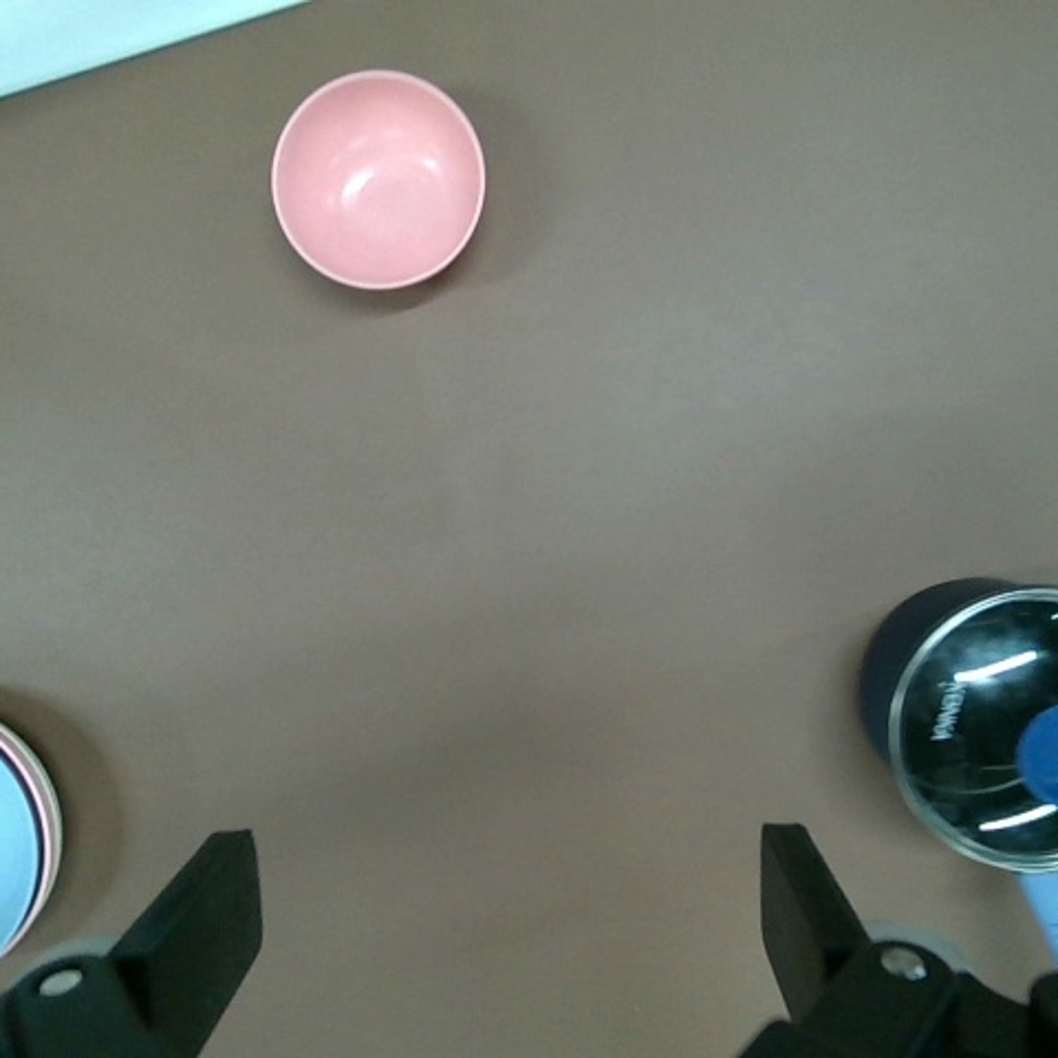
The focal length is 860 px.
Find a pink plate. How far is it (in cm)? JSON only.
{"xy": [378, 159], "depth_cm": 57.6}
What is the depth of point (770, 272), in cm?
57.9
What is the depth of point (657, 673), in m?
0.60
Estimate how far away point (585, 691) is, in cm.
60.6
